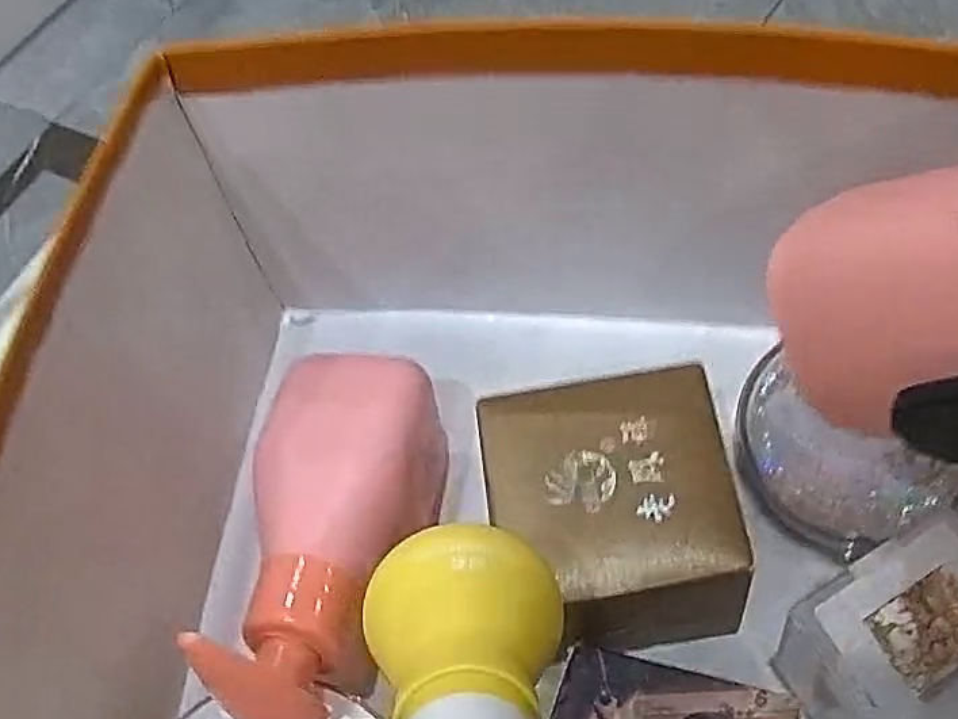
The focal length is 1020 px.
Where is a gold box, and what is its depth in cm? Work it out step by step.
Location: (610, 497)
Endpoints: (594, 380), (642, 649)
Size in pixels = √((642 − 594)² + (649 − 380)²) = 273 px
Physical size ≈ 6.7 cm
Depth = focal length × physical size / size in pixels = 1020 × 6.7 / 273 = 25.0 cm
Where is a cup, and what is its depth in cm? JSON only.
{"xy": [947, 289], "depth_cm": 15.4}
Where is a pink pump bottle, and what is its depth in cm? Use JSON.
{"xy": [338, 471], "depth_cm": 24.5}
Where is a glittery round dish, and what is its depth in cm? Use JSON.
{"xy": [826, 465], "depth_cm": 26.2}
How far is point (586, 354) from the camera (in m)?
0.303
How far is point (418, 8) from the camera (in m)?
1.021
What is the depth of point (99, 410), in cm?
22.3
